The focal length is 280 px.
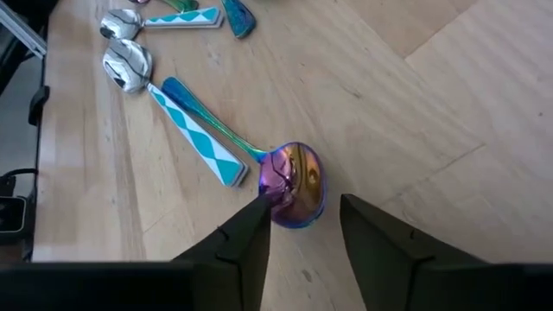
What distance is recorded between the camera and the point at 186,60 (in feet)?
0.709

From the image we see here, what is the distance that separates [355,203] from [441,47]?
2.86 inches

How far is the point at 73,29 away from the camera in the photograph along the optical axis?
425 mm

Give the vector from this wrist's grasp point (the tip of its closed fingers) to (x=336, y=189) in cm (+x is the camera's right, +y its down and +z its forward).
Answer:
(1.5, -0.5, 1.1)

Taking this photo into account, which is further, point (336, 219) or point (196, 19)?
point (196, 19)

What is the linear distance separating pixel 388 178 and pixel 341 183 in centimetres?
1.9

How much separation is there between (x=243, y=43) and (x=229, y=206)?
0.347 feet

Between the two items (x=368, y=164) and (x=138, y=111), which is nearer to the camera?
(x=368, y=164)

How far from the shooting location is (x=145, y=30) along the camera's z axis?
0.889 feet

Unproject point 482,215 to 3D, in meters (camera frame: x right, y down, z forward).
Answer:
(0.066, 0.019, 0.089)

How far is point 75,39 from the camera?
1.322 ft

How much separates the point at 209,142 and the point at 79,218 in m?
0.183

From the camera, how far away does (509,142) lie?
9.0cm

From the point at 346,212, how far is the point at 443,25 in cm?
8.5

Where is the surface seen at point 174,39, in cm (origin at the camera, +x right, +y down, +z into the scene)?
(-8.8, -10.0, 23.5)

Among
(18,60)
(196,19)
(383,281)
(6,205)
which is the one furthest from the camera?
(18,60)

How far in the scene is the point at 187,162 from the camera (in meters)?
0.183

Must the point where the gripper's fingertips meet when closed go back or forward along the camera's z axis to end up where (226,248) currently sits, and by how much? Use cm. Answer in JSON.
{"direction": "back", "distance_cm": 4.6}

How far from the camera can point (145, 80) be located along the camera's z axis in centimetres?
23.5

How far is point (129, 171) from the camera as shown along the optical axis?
22.4 cm

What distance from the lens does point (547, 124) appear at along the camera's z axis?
0.281 ft

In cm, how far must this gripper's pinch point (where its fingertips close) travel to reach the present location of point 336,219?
1.8

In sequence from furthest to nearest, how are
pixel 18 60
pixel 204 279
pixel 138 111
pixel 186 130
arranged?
pixel 18 60, pixel 138 111, pixel 186 130, pixel 204 279

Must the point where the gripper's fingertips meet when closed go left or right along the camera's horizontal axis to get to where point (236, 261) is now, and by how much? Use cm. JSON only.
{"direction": "left", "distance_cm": 1.9}

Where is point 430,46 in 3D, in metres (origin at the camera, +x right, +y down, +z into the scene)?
(0.062, -0.045, 0.112)

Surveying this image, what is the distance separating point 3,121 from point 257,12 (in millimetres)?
622

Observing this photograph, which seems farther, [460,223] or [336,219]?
[336,219]
